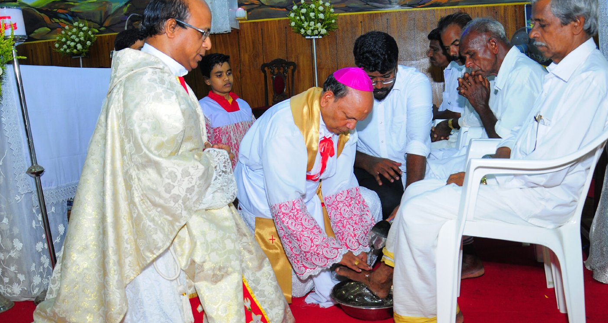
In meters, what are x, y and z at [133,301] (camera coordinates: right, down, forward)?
(-0.75, 0.61, 2.30)

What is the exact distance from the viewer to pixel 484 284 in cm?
318

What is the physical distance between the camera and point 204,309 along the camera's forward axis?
2336 mm

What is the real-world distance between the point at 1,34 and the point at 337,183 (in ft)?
6.98

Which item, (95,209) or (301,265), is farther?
(301,265)

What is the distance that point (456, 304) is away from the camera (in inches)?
98.7

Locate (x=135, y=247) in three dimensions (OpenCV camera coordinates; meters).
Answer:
(-0.72, 0.36, 2.23)

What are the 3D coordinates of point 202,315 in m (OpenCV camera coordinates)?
(-0.47, 0.71, 2.42)

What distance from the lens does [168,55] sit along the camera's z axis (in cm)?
240

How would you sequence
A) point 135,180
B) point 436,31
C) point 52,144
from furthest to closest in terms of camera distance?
1. point 436,31
2. point 52,144
3. point 135,180

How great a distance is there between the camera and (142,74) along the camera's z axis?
2.22 metres

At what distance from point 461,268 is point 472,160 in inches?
53.7

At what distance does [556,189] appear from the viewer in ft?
7.51

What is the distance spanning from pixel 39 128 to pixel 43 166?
0.23m

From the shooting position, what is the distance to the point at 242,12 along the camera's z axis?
8.16 m

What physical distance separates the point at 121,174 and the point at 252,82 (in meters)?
6.49

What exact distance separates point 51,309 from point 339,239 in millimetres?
1602

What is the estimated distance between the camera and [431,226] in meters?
2.35

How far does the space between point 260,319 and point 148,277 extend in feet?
1.91

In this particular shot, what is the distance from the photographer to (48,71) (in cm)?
330

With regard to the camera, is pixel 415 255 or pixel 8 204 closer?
pixel 415 255

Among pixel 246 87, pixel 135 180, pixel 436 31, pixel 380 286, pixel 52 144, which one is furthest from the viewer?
pixel 246 87

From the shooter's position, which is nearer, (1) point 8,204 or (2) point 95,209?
(2) point 95,209
